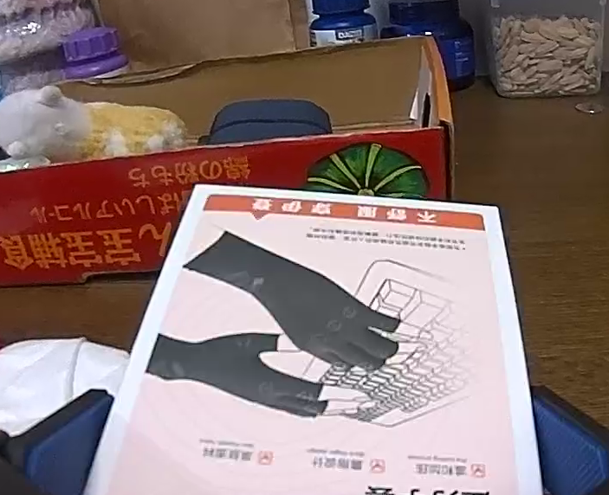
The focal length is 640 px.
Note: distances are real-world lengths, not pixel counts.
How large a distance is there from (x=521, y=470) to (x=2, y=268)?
0.30 meters

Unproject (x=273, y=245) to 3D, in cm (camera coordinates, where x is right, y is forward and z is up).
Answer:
(-0.8, 16.1, 0.1)

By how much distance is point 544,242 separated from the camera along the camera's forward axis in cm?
30.4

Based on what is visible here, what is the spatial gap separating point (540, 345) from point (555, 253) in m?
0.07

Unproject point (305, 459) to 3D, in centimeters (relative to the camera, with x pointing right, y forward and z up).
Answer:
(0.0, 11.5, -3.9)

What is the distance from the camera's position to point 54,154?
1.260ft

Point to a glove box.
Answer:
[341,356]

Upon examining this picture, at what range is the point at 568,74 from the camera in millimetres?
502

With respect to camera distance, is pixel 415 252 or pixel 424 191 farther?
pixel 424 191

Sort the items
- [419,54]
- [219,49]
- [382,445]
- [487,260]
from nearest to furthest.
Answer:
[382,445] → [487,260] → [419,54] → [219,49]

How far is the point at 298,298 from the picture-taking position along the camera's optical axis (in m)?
0.15

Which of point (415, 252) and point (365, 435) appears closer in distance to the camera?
point (365, 435)

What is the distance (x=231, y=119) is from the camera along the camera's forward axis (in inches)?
14.03

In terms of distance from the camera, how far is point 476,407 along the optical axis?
0.12 meters

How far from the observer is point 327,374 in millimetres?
130

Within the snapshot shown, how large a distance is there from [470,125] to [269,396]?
390mm

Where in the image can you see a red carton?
[161,216]

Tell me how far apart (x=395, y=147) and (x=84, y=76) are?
38.7cm

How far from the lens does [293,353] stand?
0.13 metres
